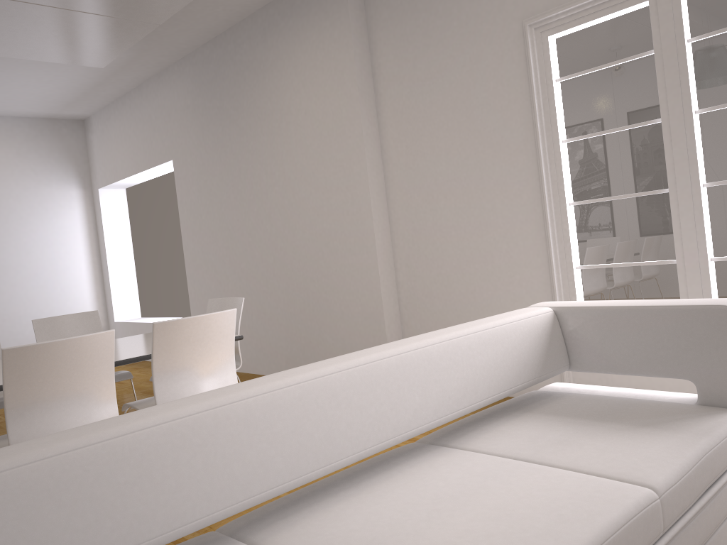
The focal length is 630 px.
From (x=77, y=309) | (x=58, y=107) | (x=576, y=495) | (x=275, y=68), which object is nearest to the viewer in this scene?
(x=576, y=495)

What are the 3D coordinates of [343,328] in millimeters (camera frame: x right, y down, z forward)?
(-175, 596, 5445)

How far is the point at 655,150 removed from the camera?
364 cm

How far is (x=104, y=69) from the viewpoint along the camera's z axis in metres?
7.09

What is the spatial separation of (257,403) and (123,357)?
223 centimetres

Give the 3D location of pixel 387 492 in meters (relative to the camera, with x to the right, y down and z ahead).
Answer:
(0.06, 0.61, 1.64)

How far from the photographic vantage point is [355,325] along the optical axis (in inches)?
210

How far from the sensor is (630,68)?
3.70 metres

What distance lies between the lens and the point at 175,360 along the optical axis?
318cm

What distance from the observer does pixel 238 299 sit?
440 centimetres

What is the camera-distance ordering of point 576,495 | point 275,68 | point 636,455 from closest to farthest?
1. point 576,495
2. point 636,455
3. point 275,68

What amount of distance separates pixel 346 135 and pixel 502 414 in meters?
3.39

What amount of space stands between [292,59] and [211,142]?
159 centimetres

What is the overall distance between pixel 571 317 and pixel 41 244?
8192 millimetres

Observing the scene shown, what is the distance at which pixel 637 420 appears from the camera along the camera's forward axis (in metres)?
2.00

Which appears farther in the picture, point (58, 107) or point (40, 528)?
point (58, 107)

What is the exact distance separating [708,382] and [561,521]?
3.42 ft

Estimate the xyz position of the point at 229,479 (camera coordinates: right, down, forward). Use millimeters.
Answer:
(-303, 499, 1426)

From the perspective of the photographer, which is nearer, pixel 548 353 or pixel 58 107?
pixel 548 353

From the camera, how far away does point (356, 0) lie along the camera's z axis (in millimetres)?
5089

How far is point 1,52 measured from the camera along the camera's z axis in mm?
5753

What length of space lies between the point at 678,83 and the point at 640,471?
2.61 m

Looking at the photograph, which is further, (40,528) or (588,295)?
(588,295)
